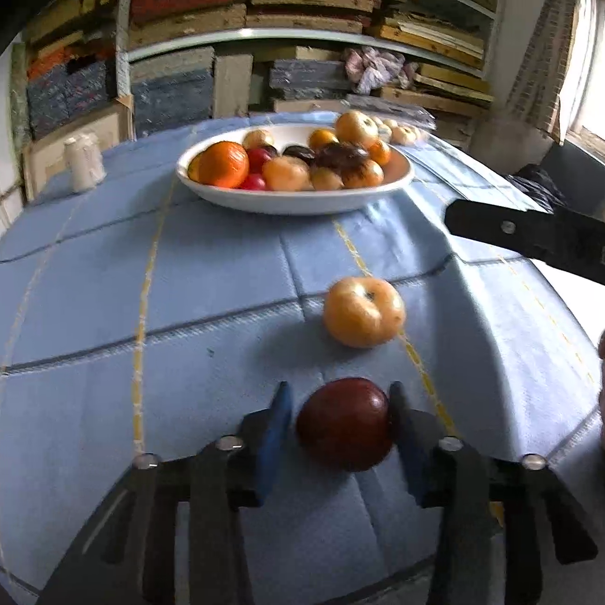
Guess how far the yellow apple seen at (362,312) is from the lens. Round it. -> Roughly 15 cm from the viewpoint.
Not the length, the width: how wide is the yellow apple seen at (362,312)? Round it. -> Close to 4 cm.
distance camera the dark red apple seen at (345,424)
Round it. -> Around 10 cm.
